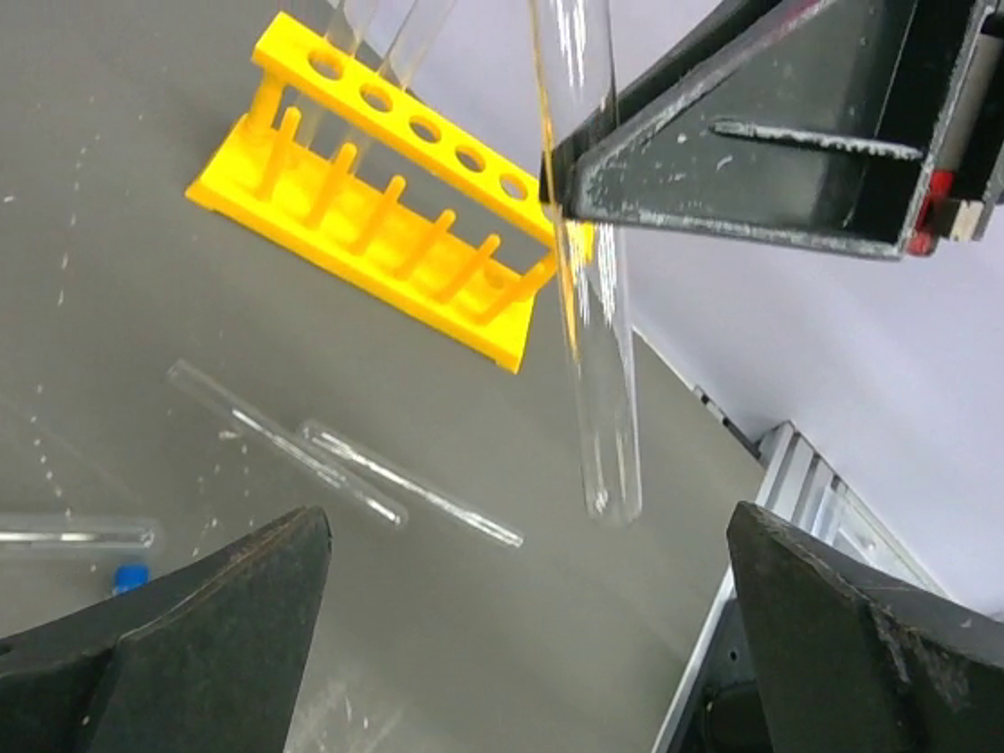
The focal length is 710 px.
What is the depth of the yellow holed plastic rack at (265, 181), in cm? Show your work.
Physical size ≈ 11.5 cm
Edges: (348, 279), (437, 114)
Size in the image = √((437 − 348)² + (279 − 114)²) = 187 px
Distance = focal length × physical size ÷ size in the image = 710 × 11.5 ÷ 187 = 43.7 cm
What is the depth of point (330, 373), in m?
0.42
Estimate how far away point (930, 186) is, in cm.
16.4
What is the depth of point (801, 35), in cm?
15.4
